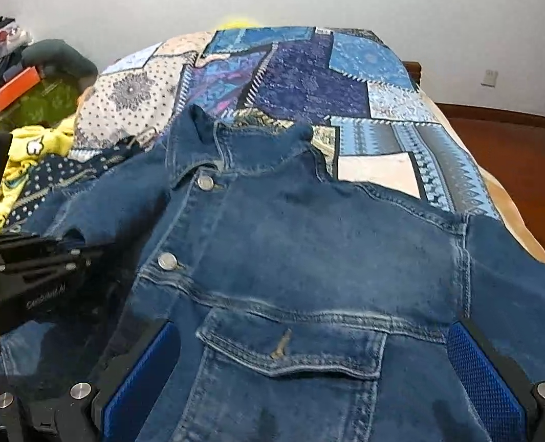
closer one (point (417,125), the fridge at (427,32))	not in view
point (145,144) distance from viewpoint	57.5 centimetres
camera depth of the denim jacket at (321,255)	26.6 centimetres
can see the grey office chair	false
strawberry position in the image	not found
